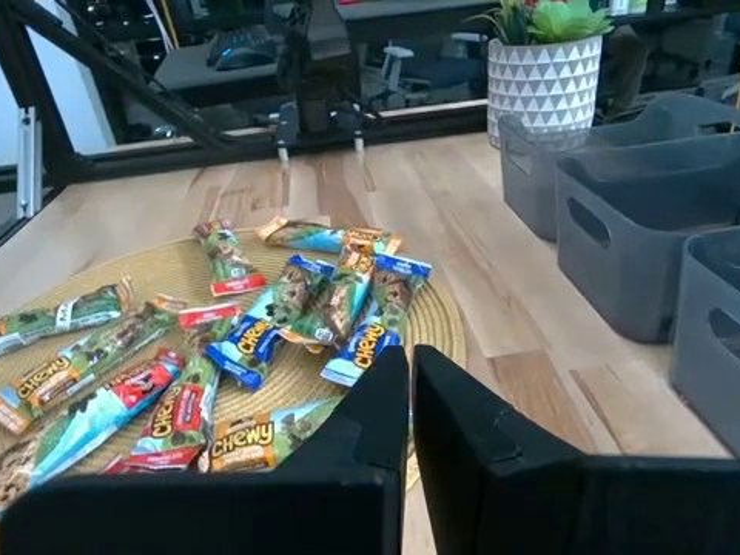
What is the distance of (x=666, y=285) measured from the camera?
0.926 feet

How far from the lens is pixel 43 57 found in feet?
2.106

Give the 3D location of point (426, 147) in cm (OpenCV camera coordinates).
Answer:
(7.7, -18.0, 69.6)

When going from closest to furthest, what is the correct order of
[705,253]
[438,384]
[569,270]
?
1. [438,384]
2. [705,253]
3. [569,270]

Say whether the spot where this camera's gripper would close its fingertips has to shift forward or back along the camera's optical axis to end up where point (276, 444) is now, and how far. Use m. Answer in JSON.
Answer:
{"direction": "forward", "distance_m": 0.138}

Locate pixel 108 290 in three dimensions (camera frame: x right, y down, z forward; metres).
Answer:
(-0.211, 0.011, 0.397)

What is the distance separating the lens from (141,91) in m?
0.681

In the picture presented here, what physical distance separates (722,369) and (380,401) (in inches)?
9.04

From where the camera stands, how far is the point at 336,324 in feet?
1.029

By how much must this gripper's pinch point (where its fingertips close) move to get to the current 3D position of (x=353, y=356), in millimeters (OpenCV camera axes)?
(-18, 28, 186)

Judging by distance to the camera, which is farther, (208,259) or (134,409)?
(208,259)

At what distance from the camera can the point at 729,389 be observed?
0.762 ft

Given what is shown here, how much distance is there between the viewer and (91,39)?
0.660 m

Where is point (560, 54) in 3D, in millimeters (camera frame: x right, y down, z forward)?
(209, -245, 553)

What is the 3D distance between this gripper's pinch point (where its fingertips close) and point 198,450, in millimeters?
187

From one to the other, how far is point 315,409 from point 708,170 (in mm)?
367

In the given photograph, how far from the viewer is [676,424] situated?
256 mm

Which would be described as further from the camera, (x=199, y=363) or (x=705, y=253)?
(x=199, y=363)

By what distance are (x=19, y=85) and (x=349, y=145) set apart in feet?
1.391

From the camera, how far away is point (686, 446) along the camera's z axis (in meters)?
0.244

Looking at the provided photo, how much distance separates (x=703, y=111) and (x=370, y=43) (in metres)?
0.758

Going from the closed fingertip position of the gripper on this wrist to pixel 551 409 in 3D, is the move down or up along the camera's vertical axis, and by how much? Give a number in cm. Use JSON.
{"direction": "down", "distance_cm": 5.2}

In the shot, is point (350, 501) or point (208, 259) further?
point (208, 259)

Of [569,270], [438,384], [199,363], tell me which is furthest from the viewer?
[569,270]

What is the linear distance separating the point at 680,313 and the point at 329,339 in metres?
0.192

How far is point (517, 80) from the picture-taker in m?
0.580

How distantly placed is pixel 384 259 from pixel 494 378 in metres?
0.123
